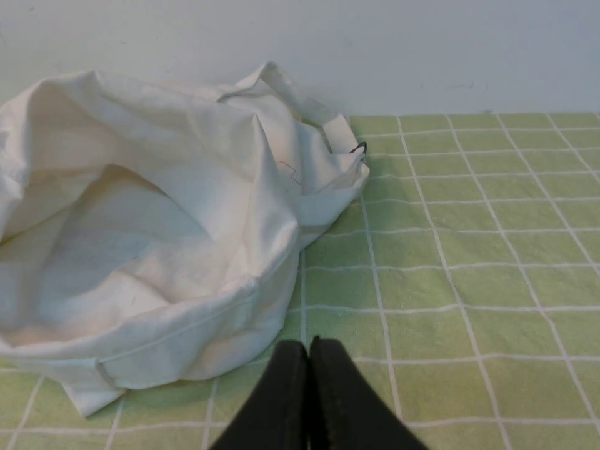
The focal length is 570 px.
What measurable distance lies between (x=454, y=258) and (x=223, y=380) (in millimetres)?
174

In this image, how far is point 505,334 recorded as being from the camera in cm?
32.2

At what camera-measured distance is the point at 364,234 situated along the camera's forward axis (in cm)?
39.6

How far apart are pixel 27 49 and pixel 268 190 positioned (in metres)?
0.34

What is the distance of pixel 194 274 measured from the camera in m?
0.35

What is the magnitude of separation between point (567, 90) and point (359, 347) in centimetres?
36.9

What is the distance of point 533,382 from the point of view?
0.970ft

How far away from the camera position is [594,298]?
34.6 cm

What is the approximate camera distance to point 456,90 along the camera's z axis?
542 millimetres

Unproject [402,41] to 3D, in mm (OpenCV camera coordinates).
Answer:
(91, -163, 512)

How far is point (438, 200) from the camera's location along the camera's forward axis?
432mm

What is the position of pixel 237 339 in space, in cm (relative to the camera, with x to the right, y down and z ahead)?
(-3.3, 6.0, 29.4)

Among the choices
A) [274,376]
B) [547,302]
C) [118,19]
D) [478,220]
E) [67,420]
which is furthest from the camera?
[118,19]

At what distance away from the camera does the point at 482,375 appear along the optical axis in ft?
0.98

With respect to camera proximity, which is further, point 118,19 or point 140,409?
point 118,19

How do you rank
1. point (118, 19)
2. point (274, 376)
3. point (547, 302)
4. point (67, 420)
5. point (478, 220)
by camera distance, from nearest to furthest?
point (274, 376) < point (67, 420) < point (547, 302) < point (478, 220) < point (118, 19)

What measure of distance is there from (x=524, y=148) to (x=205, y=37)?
297 millimetres

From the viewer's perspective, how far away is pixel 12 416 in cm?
27.1

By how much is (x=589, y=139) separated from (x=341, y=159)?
0.774ft

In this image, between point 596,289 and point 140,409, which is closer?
point 140,409

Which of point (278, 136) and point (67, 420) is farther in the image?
point (278, 136)

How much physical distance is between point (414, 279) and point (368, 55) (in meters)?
0.25

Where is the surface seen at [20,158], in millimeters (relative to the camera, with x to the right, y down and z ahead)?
(-154, -37, 309)
